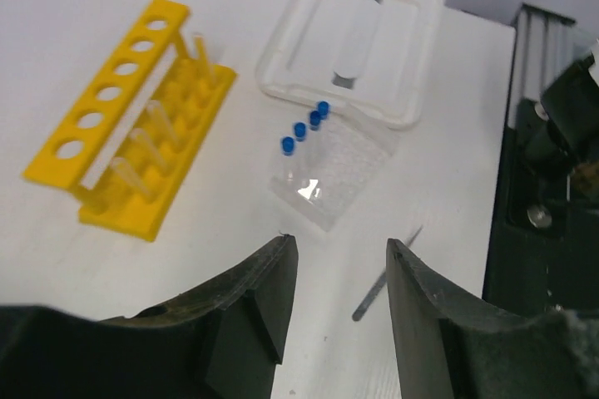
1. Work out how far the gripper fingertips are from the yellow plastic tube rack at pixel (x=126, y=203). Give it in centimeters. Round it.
About 31 cm from the yellow plastic tube rack.
